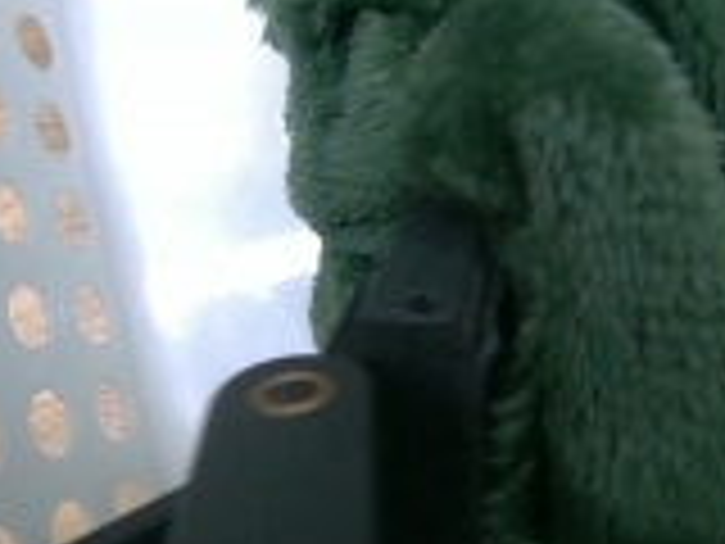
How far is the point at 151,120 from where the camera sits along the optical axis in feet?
0.555

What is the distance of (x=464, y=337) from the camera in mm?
72

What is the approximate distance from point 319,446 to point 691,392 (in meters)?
0.026

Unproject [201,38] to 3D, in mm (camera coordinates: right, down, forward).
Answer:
(-26, -39, 169)

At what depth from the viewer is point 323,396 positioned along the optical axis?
0.072 meters

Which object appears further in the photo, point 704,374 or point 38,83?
point 38,83

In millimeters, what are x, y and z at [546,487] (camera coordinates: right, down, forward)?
(14, 16, 74)

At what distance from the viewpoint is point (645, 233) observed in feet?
0.223

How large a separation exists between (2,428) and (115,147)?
0.181 ft

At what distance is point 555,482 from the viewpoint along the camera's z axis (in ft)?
0.240

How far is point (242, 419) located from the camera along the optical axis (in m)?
0.071

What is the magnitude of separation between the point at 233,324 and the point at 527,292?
0.096m

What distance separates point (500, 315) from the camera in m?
0.077

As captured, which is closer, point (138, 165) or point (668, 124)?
point (668, 124)

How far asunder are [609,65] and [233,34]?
0.109 meters

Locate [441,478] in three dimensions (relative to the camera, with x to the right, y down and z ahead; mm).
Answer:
(6, 15, 75)

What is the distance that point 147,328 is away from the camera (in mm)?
165

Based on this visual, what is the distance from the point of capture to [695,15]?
0.069 metres

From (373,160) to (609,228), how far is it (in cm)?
2.5

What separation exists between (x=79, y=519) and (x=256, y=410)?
0.075 metres

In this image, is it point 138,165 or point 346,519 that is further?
point 138,165
